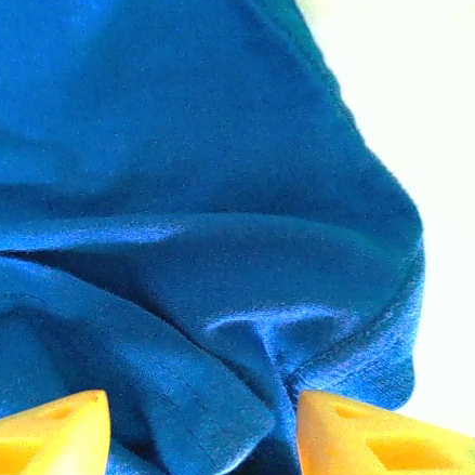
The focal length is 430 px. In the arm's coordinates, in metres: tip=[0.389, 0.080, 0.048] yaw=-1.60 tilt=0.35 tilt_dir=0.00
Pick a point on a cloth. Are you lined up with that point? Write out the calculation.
Cloth: at (121, 192)
Going straight down, the gripper lands at: (203, 369)
Offset right in the image ≈ -0.023 m
Offset up in the image ≈ 0.049 m
Image right, in the arm's axes = (cos(yaw), sin(yaw)) = (cos(-1.60), sin(-1.60)) = (-0.029, -1.000)
Image up, in the arm's axes = (-sin(yaw), cos(yaw)) = (1.000, -0.029)
Move = offset right × image right + offset up × image up = -0.023 × (-0.029, -1.000) + 0.049 × (1.000, -0.029) = (0.050, 0.022) m
New position = tip + move = (0.389, 0.080) + (0.050, 0.022) = (0.439, 0.102) m
Distance to move = √(0.050² + 0.022²) = 0.055 m
Lined up (within 0.02 m)? 0.055 ≥ 0.02, so no
